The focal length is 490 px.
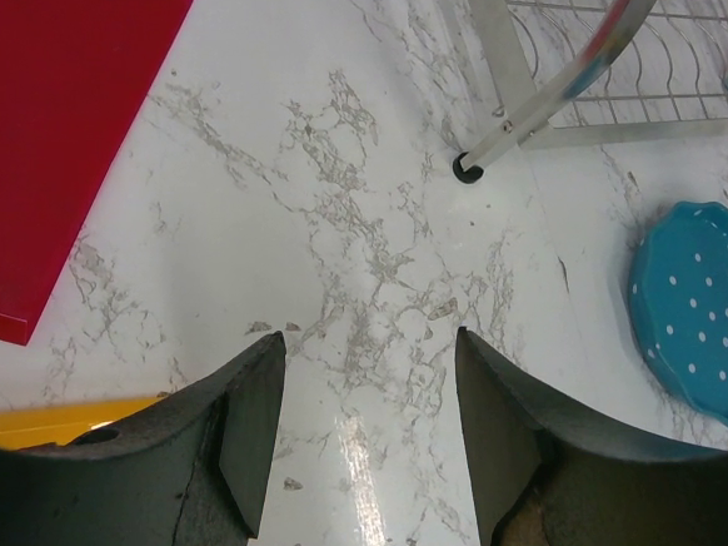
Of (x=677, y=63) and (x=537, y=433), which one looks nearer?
(x=537, y=433)

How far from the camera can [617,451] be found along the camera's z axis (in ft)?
0.20

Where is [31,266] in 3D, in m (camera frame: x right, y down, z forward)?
(-0.172, -0.004, 0.255)

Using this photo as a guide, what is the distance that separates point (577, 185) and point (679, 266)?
115 millimetres

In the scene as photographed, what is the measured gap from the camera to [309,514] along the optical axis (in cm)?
27.4

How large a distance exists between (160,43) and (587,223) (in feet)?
1.13

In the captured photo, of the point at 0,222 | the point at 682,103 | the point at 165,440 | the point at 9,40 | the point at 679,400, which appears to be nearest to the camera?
the point at 165,440

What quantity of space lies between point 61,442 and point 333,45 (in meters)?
0.30

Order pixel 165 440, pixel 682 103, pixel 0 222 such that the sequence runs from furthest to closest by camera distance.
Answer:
pixel 682 103
pixel 0 222
pixel 165 440

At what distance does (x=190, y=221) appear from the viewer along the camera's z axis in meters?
0.29

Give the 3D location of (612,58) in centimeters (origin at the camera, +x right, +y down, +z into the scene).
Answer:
(12.7, -10.9, 24.7)

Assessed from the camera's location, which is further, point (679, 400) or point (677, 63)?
point (677, 63)

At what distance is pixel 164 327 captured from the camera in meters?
0.27

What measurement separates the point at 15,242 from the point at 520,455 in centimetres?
27.4

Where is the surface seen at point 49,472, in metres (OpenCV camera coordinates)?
(-0.028, 0.018, 0.043)

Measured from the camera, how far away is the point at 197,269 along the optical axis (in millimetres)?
286

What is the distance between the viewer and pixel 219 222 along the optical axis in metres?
0.30

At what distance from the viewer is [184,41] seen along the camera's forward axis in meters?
0.32

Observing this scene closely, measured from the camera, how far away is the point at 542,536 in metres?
0.07

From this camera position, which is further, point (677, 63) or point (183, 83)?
point (677, 63)

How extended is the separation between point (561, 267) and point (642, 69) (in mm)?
252

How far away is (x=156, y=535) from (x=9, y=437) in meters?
0.22

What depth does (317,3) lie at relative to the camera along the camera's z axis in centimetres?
36.3
